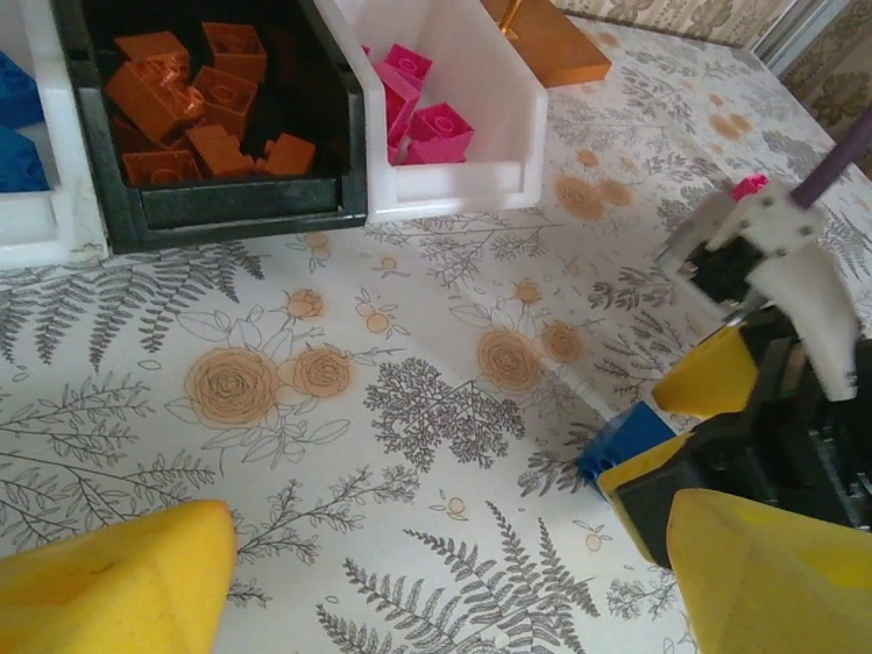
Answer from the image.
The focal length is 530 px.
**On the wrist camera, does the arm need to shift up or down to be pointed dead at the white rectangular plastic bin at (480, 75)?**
up

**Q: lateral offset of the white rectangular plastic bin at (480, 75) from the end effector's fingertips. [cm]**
right 2.3cm

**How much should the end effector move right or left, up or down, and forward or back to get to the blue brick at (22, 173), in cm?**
left 18.4cm / up 3.2cm / forward 16.5cm

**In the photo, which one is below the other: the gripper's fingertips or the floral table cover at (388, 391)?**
the gripper's fingertips

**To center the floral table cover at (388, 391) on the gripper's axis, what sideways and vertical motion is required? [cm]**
left 2.8cm / down 7.3cm

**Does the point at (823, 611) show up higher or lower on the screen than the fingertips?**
lower

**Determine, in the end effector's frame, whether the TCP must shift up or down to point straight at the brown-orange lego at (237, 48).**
up

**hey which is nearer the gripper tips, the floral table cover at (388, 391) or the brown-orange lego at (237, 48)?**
the floral table cover

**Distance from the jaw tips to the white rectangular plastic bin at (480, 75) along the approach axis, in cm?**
about 31.4cm

